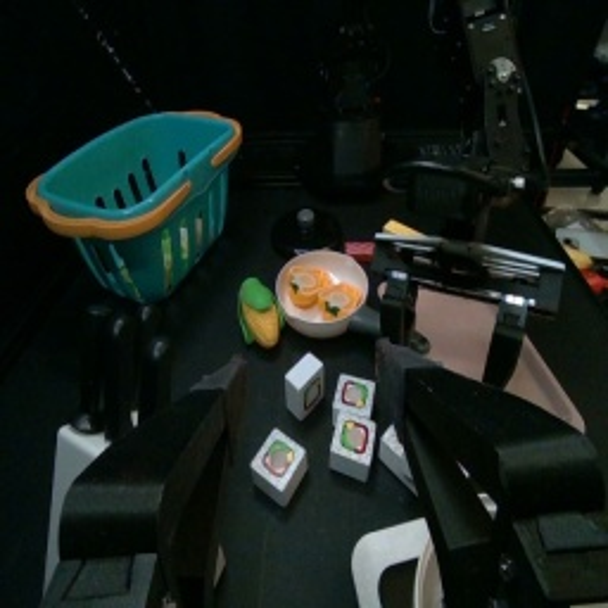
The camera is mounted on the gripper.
Estimate, in the real 3D scene, the distance from the spot at (559, 96) to the spot at (288, 295). Report lengths in centimetres.
About 81.8cm
Give me the range from the camera to the small food cubes near (352, 400). Report lengths in centimetres.
About 37.9cm
